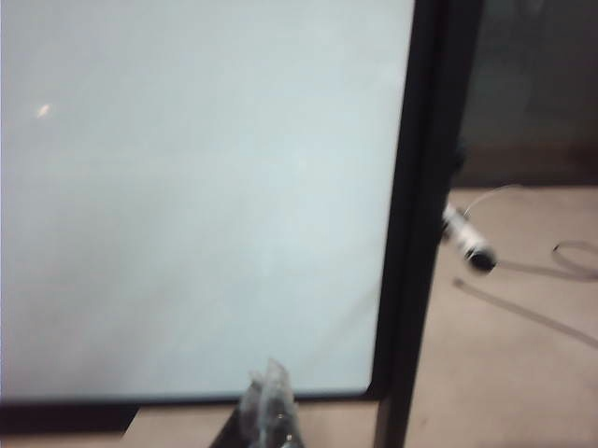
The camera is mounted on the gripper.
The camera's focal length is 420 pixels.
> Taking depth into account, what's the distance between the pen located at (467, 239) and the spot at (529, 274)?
171.6 centimeters.
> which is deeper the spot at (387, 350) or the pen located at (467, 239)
The spot at (387, 350).
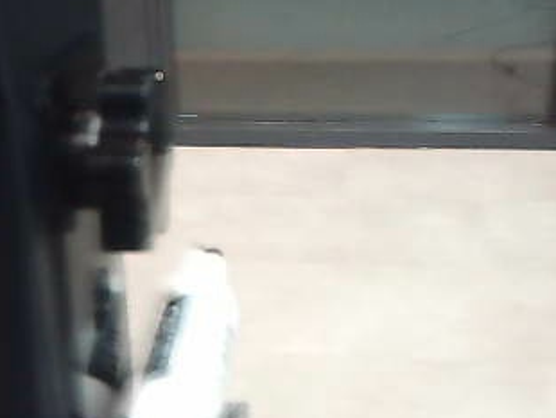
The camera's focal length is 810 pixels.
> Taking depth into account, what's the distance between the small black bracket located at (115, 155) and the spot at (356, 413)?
132.3 centimeters.
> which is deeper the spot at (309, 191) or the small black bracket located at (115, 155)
The spot at (309, 191).
